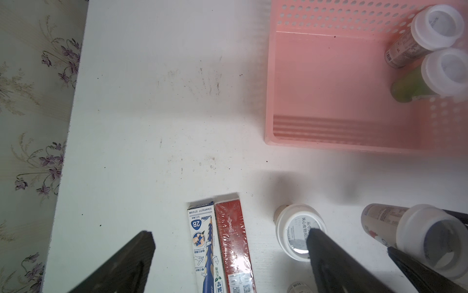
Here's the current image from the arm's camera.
left/right shift for the pink basket at (332, 107): 8 inches right.
remaining TCP advance to the pink basket at (332, 107): 10 inches.
